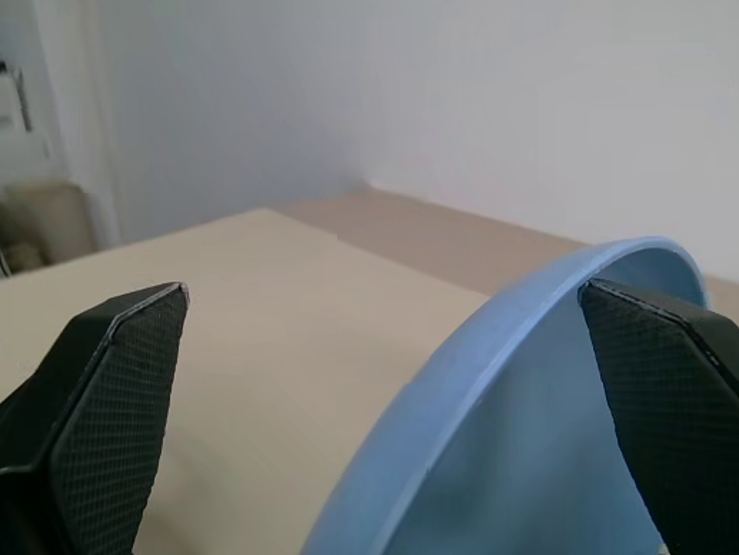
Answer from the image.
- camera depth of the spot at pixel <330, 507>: 8.3 centimetres
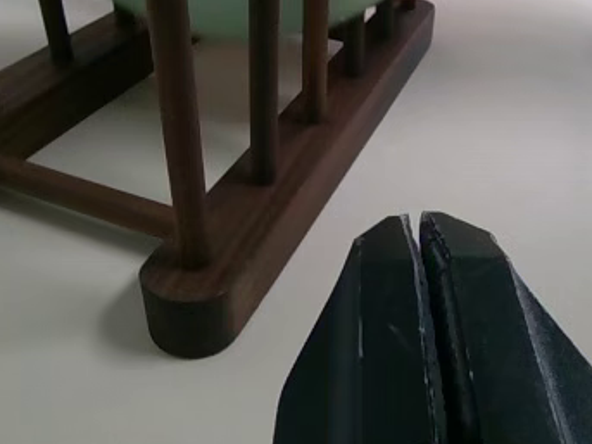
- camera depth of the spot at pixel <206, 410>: 16.0 centimetres
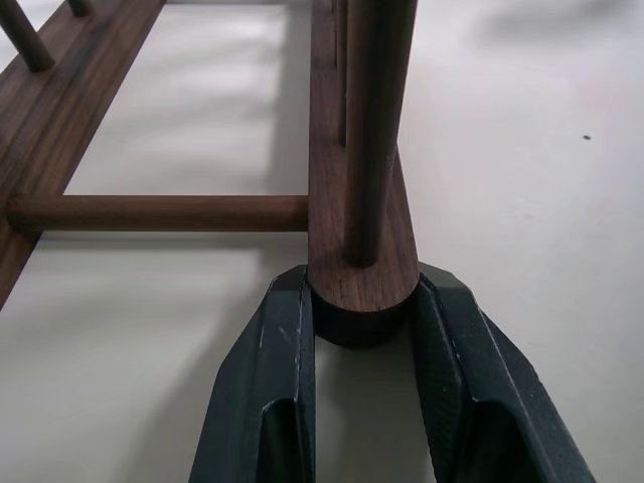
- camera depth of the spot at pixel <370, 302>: 8.0 centimetres
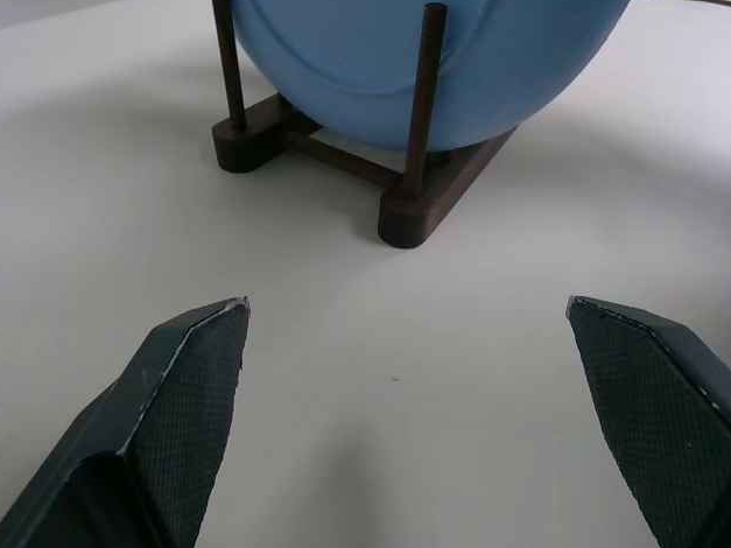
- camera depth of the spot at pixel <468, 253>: 21.1 centimetres
